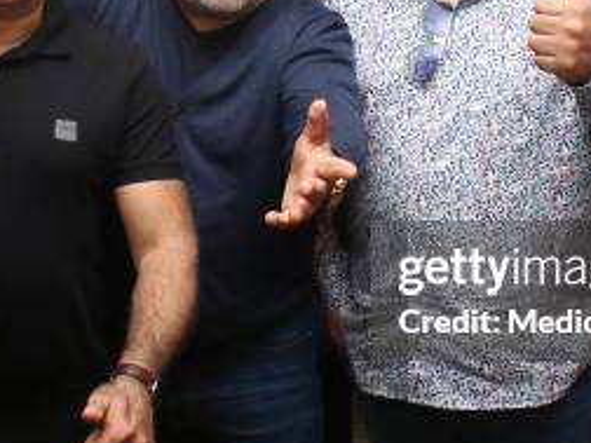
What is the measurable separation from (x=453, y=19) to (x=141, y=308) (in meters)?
0.60

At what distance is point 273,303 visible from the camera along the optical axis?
208 centimetres

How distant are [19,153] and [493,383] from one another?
0.73m

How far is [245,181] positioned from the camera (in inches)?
78.7

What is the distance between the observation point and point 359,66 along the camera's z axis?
6.65ft

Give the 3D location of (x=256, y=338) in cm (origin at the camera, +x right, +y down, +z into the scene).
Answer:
(-6, 17, 208)

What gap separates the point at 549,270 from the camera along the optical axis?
6.64ft

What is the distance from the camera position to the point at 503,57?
6.49 feet

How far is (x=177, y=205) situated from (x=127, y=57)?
20 centimetres

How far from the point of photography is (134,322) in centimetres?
181

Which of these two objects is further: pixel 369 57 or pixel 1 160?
pixel 369 57

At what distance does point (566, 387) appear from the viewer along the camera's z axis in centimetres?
204

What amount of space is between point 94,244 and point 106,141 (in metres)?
0.13

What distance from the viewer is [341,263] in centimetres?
212

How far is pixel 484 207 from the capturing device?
77.7 inches

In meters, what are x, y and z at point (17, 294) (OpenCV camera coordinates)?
(-0.33, 0.09, 1.73)

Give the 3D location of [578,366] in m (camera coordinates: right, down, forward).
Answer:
(0.39, 0.20, 2.05)

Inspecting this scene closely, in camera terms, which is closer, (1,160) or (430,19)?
(1,160)

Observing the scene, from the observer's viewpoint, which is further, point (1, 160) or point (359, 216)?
point (359, 216)

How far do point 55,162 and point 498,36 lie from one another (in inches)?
25.6

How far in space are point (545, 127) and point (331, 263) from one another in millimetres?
375
